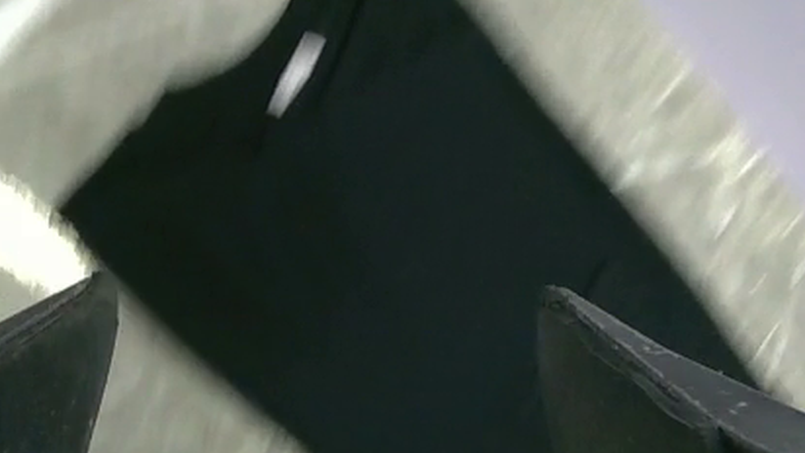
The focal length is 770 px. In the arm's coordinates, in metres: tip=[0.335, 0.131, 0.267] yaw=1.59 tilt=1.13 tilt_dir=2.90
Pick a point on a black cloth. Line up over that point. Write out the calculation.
Black cloth: pixel (354, 248)
Spot straight below the gripper: (91, 327)
Offset right in the picture ≈ 0.139 m
Offset up in the picture ≈ 0.048 m
Picture right, in the arm's axes = (cos(yaw), sin(yaw)) = (cos(1.59), sin(1.59)) = (-0.019, 1.000)
Picture up, in the arm's axes = (-sin(yaw), cos(yaw)) = (-1.000, -0.019)
Move = offset right × picture right + offset up × picture up = 0.139 × (-0.019, 1.000) + 0.048 × (-1.000, -0.019) = (-0.051, 0.138) m
Target = tip + move = (0.335, 0.131) + (-0.051, 0.138) = (0.284, 0.269) m
Distance to move = √((-0.051)² + 0.138²) = 0.147 m
Lined up before moving (within 0.02 m)? 0.147 ≥ 0.02, so no
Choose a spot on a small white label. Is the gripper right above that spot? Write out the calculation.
Small white label: pixel (299, 69)
Spot straight below the gripper: (91, 327)
Offset right in the picture ≈ 0.101 m
Offset up in the picture ≈ 0.147 m
Picture right, in the arm's axes = (cos(yaw), sin(yaw)) = (cos(1.59), sin(1.59)) = (-0.019, 1.000)
Picture up, in the arm's axes = (-sin(yaw), cos(yaw)) = (-1.000, -0.019)
Move = offset right × picture right + offset up × picture up = 0.101 × (-0.019, 1.000) + 0.147 × (-1.000, -0.019) = (-0.149, 0.098) m
Target = tip + move = (0.335, 0.131) + (-0.149, 0.098) = (0.186, 0.229) m
Distance to move = √((-0.149)² + 0.098²) = 0.178 m
Lined up (within 0.02 m)? 0.178 ≥ 0.02, so no
